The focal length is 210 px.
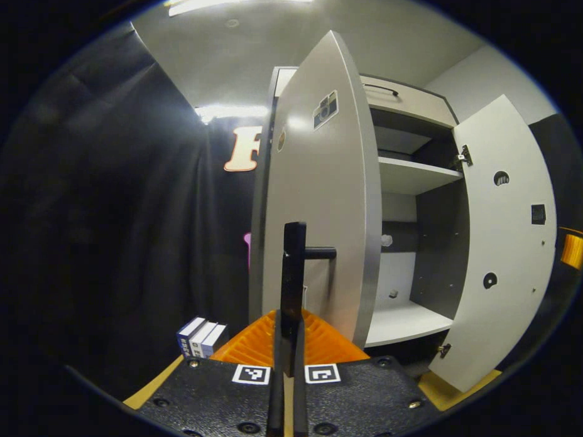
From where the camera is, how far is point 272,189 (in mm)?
311

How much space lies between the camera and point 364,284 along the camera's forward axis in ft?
0.340

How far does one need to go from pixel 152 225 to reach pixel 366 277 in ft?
2.562

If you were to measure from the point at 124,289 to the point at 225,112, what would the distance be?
111.8cm

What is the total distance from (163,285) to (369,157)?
2.855 feet

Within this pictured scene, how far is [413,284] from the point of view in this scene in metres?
0.610

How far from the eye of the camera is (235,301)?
82.9cm

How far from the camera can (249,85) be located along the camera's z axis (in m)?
0.889

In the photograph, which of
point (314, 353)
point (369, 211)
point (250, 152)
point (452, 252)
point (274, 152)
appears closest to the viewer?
point (314, 353)

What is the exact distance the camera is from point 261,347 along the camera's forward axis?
0.272ft

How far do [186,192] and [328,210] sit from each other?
0.860 m

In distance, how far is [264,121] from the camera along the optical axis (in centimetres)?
35.8

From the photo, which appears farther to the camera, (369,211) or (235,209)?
(235,209)

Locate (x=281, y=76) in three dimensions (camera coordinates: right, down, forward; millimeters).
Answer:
(-24, -406, 385)

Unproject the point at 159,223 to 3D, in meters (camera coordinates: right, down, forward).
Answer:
(-0.524, 0.019, 0.678)

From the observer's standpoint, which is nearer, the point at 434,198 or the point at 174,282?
the point at 434,198

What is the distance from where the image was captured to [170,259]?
2.382 feet

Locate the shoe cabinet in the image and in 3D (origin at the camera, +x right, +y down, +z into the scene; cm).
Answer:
(409, 175), at (29.9, -12.5, 43.8)
